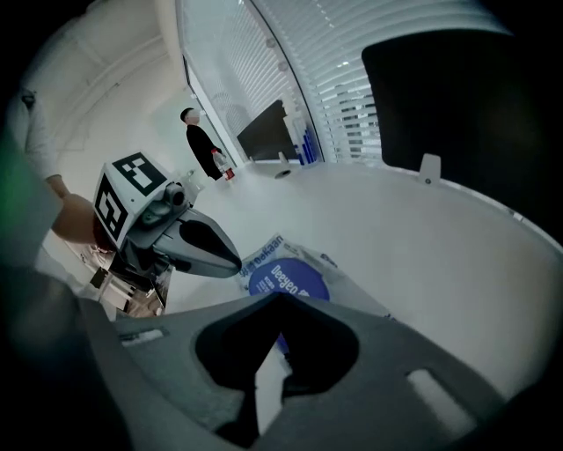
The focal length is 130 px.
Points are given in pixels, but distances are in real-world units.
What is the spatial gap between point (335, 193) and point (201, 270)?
276mm

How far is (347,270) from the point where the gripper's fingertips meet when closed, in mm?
97

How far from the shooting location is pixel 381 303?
107mm

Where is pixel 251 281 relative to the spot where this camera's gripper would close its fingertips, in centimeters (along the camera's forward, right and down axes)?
(5.8, -3.5, 2.0)

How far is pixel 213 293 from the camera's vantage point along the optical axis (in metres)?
0.201

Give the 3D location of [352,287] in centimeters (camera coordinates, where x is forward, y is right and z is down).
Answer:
(13.2, 7.8, 7.0)

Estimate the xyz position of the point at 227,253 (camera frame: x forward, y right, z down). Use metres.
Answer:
(0.171, -0.076, 0.038)

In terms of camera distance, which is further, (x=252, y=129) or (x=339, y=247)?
(x=252, y=129)

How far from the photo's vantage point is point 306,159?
0.414 meters

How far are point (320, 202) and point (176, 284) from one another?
0.390m

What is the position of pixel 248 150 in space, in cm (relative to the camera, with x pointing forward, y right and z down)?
(91.8, -26.4, -57.4)

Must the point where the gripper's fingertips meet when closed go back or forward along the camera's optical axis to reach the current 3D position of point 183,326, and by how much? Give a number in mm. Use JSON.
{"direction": "back", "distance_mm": 62}

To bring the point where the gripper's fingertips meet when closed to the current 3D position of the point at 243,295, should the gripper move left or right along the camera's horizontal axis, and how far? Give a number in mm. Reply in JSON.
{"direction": "left", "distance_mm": 52}

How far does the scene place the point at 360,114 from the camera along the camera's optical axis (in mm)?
235

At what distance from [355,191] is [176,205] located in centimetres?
30.5

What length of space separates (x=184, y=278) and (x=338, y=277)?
327 millimetres

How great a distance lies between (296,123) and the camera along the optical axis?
343 millimetres

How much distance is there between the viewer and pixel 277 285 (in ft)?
0.479

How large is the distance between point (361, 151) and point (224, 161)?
0.675 m

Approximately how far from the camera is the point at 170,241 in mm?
119

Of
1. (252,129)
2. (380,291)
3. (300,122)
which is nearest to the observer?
(380,291)

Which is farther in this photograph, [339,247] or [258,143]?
[258,143]

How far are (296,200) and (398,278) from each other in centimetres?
25.0

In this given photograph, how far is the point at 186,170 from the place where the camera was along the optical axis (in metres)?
1.821

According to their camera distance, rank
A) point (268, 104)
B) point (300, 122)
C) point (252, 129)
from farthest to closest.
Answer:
point (252, 129)
point (268, 104)
point (300, 122)

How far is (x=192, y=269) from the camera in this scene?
5.26 inches

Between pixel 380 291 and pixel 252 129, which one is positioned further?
pixel 252 129
